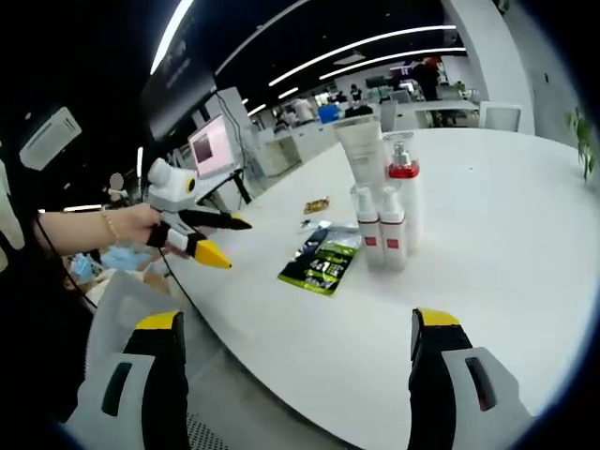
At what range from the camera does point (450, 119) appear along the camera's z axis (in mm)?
2100

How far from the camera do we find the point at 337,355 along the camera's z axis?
0.18m

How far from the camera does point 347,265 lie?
293 millimetres

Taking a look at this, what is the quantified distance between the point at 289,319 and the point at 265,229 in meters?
0.29

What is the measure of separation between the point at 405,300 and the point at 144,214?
1.277 ft

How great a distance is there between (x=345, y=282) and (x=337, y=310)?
0.157 feet

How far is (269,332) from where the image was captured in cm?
24.3

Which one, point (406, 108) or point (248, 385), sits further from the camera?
point (406, 108)

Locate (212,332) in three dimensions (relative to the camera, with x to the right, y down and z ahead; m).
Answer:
(-0.151, 0.190, 0.297)

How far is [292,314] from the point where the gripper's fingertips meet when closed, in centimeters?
14.6

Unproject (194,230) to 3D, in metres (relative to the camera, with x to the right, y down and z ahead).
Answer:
(-0.143, 0.005, 0.252)

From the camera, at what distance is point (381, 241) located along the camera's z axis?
0.23 metres

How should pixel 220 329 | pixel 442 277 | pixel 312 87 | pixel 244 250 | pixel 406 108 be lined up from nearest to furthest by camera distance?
pixel 442 277
pixel 220 329
pixel 244 250
pixel 406 108
pixel 312 87

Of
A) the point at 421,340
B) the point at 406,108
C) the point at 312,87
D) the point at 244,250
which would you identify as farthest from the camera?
the point at 312,87

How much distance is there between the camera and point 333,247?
13.38 inches

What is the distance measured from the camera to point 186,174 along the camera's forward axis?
26.0 cm

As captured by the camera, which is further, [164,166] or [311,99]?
[311,99]

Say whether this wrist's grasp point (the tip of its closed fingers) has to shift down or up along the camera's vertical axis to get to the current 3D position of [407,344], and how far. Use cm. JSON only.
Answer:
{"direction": "down", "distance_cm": 6.9}

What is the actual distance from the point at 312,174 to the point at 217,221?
49.0 cm

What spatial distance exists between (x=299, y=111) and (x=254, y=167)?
5.842 feet

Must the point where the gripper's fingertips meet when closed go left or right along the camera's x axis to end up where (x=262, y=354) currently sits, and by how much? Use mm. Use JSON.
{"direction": "left", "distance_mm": 55}

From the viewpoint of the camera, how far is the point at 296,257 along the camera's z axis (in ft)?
1.19

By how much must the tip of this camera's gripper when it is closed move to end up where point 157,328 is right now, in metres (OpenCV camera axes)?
(-0.081, -0.005, -0.057)

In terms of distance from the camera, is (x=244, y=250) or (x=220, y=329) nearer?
(x=220, y=329)

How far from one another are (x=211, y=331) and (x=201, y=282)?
145 millimetres

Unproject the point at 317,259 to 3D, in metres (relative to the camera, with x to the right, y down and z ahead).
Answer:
(0.034, 0.055, 0.329)

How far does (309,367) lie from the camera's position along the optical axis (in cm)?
18.1
